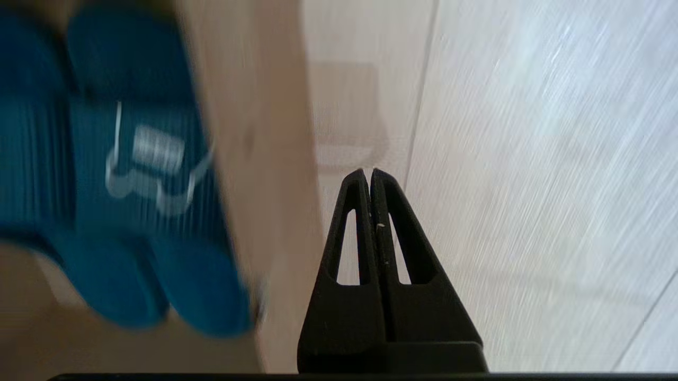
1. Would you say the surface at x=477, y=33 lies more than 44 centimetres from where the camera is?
no
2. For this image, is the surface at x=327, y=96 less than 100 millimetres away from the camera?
no
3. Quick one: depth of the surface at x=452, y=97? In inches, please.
8.7
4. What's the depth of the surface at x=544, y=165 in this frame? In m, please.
0.229
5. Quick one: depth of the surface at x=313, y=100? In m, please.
0.239
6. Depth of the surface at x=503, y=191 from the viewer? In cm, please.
24.3
